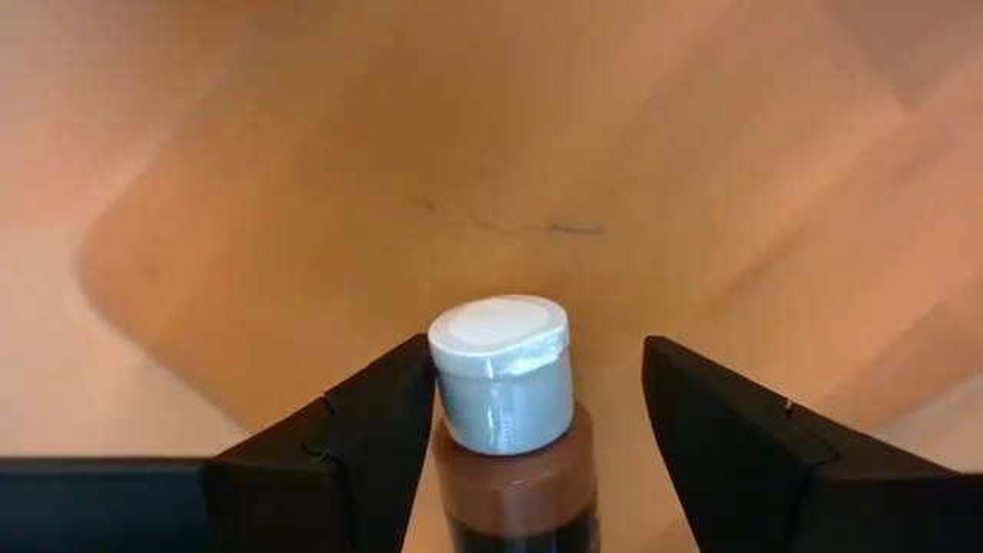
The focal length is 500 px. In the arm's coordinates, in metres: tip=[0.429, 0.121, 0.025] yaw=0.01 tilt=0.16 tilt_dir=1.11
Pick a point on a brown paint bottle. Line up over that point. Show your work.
Brown paint bottle: pixel (507, 463)
Going straight down, the gripper lands at: (540, 367)
Gap right in the image ≈ -0.008 m
Gap up in the image ≈ -0.012 m
Image right, in the arm's axes = (cos(yaw), sin(yaw)) = (cos(0.01), sin(0.01)) = (1.000, 0.010)
Image up, in the arm's axes = (-sin(yaw), cos(yaw)) = (-0.010, 1.000)
Move = gap right · image right + gap up · image up = -0.008 · (1.000, 0.010) + (-0.012) · (-0.010, 1.000) = (-0.008, -0.012) m
New position = tip + move = (0.429, 0.121) + (-0.008, -0.012) = (0.421, 0.109) m
Distance to move = √((-0.008)² + (-0.012)²) = 0.014 m
Lined up before moving (within 0.02 m)? 0.014 < 0.02, so yes
